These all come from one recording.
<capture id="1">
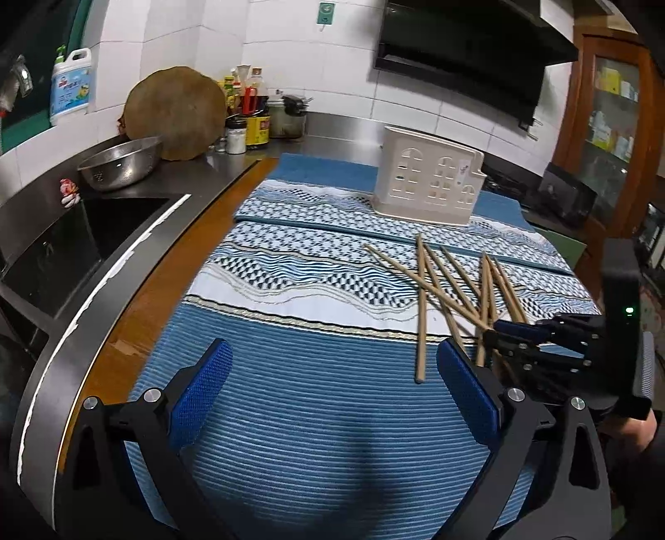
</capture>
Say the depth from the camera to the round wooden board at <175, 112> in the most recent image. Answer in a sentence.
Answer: From where the picture was taken, the round wooden board at <175, 112> in the most recent image is about 53.3cm away.
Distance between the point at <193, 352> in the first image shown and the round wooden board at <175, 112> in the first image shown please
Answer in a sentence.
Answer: A straight line from the point at <193, 352> in the first image shown to the round wooden board at <175, 112> in the first image shown would be 72.0cm long.
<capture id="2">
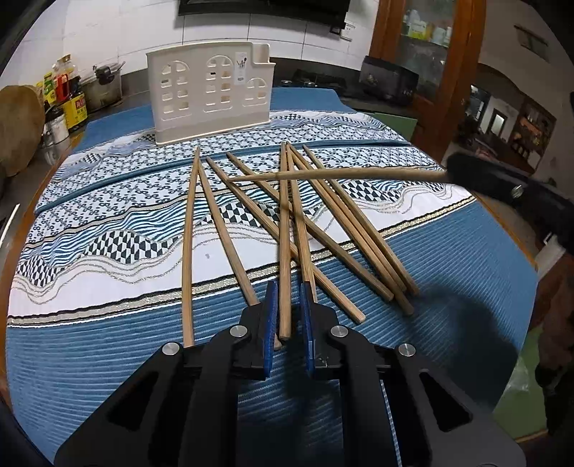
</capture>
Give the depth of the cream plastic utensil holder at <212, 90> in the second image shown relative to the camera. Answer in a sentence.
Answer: From where the picture was taken, the cream plastic utensil holder at <212, 90> in the second image shown is about 24.8cm away.
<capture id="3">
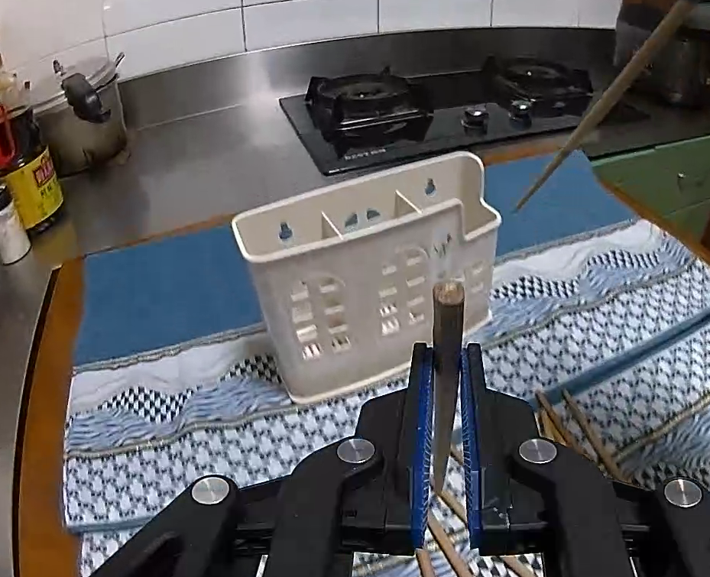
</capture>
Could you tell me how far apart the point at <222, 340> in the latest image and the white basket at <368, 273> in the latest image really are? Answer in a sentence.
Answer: The real-world distance between the point at <222, 340> in the latest image and the white basket at <368, 273> in the latest image is approximately 18.7cm.
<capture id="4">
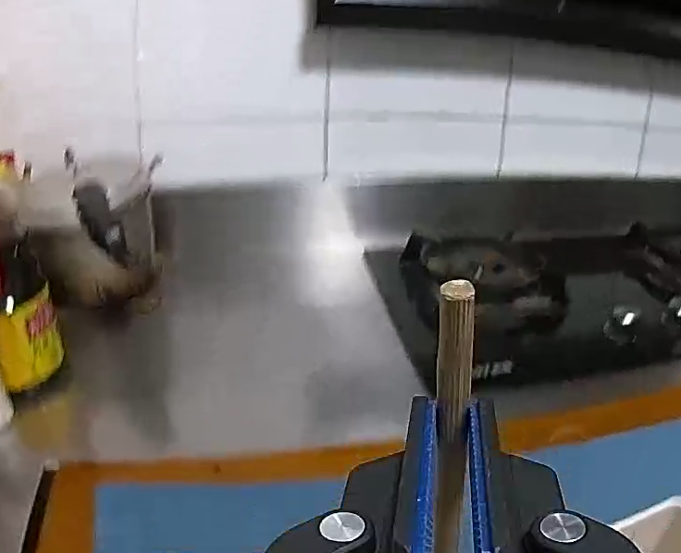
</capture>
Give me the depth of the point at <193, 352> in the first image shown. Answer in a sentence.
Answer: Measured from the camera, the point at <193, 352> in the first image shown is 18.1cm away.
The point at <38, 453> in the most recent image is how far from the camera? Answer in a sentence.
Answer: The z-distance from the camera to the point at <38, 453> in the most recent image is 54.2cm.
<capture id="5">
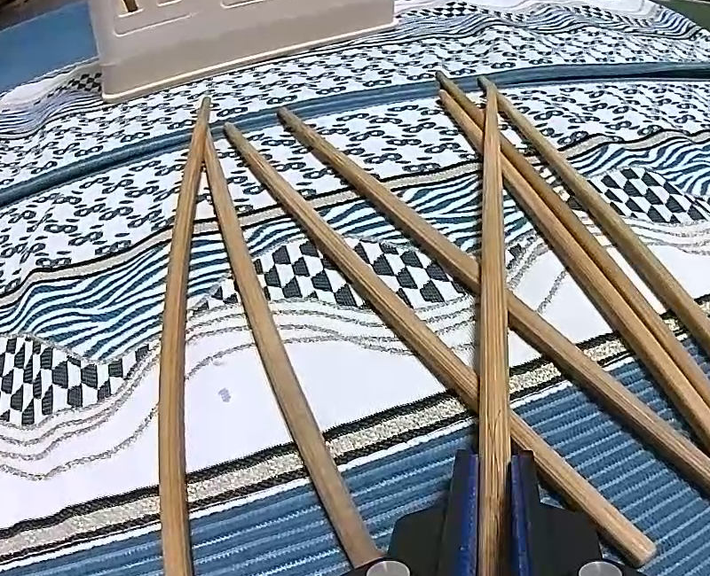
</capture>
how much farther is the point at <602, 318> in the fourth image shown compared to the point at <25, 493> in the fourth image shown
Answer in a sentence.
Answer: Depth-wise, the point at <602, 318> in the fourth image shown exceeds the point at <25, 493> in the fourth image shown by 29.2cm.
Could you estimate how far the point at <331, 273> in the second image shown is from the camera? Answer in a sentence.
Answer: Seen from the camera, the point at <331, 273> in the second image shown lies at a depth of 15.9cm.
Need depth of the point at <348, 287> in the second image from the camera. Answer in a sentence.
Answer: The distance between the camera and the point at <348, 287> in the second image comes out to 15.2cm.
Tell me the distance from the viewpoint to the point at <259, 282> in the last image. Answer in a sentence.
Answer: Measured from the camera, the point at <259, 282> in the last image is 17.9cm away.
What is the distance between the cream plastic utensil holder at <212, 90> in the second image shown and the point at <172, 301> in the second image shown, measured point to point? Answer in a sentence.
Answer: A string stretched from the cream plastic utensil holder at <212, 90> in the second image shown to the point at <172, 301> in the second image shown would measure 27.4cm.
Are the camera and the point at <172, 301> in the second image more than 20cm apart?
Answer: no
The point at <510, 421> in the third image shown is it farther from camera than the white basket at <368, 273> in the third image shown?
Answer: no
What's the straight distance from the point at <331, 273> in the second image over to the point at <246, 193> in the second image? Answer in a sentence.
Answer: The Euclidean distance from the point at <331, 273> in the second image to the point at <246, 193> in the second image measures 11.1cm.
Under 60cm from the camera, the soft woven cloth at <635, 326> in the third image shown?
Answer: yes
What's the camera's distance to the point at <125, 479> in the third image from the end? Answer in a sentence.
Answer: The point at <125, 479> in the third image from the end appears at a camera distance of 31.8cm.
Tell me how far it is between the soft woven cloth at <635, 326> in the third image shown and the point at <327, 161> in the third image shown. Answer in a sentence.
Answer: Going straight from the soft woven cloth at <635, 326> in the third image shown to the point at <327, 161> in the third image shown covers 53.4cm.
